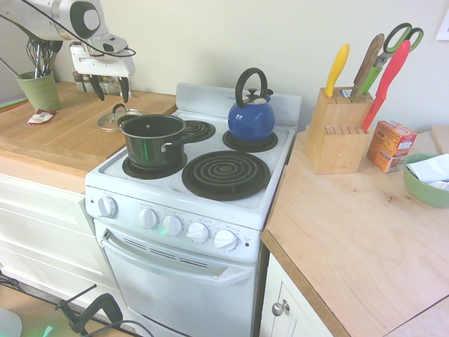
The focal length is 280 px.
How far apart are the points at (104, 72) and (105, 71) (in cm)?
0.4
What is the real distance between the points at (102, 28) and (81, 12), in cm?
11.2
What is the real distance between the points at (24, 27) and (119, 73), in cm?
24.9
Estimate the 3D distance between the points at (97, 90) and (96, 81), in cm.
3.3
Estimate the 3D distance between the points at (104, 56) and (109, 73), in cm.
5.2
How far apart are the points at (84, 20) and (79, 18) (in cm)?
1.3
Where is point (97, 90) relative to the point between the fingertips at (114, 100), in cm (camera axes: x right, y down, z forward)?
-4.8, -2.8, -2.1
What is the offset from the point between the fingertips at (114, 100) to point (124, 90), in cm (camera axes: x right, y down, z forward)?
5.1, -2.3, -4.7
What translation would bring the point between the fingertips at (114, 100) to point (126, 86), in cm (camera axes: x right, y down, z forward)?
5.5, -3.7, -4.0
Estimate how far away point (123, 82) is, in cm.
88.6
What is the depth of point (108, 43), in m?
0.795
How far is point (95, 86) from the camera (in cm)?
92.1
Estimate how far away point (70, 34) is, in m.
0.698
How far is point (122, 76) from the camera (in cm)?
86.6
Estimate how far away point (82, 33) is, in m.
0.701
